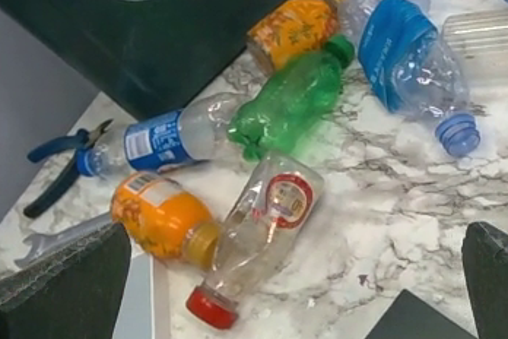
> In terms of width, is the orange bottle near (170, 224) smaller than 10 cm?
yes
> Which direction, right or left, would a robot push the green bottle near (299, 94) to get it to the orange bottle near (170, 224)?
left
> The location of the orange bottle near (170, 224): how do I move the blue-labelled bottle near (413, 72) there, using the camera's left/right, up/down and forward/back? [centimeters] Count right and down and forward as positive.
[-20.8, +12.9, +1.7]
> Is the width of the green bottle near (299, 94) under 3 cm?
no
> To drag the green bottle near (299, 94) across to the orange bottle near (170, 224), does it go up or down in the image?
down
